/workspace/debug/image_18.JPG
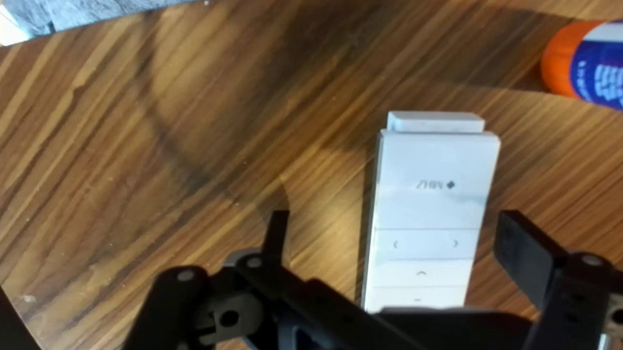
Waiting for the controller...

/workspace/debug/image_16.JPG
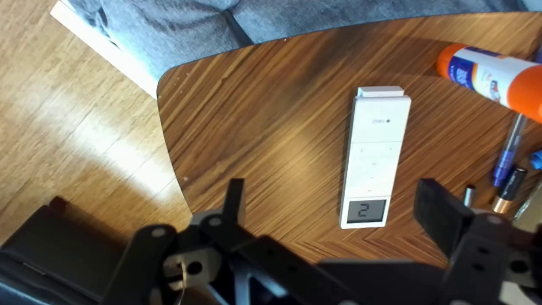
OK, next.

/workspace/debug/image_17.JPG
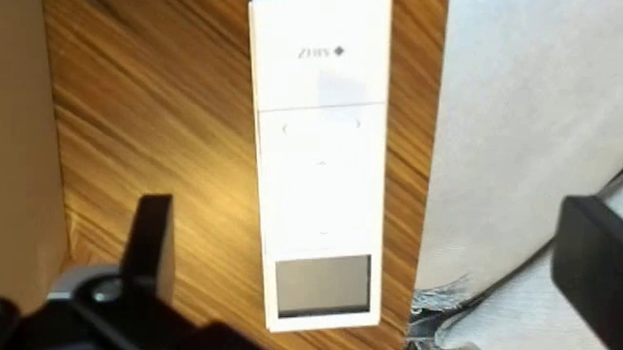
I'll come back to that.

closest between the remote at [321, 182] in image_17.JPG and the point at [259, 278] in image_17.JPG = The remote at [321, 182] in image_17.JPG
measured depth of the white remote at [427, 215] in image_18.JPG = 0.15 metres
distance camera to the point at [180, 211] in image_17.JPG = 0.26 metres
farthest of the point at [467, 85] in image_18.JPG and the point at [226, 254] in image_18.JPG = The point at [226, 254] in image_18.JPG
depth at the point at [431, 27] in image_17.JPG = 0.24 metres
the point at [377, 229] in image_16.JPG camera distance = 0.33 metres
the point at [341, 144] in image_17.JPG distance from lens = 0.24 metres
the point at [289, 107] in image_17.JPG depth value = 0.23 metres
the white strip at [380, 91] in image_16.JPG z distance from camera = 0.25 metres
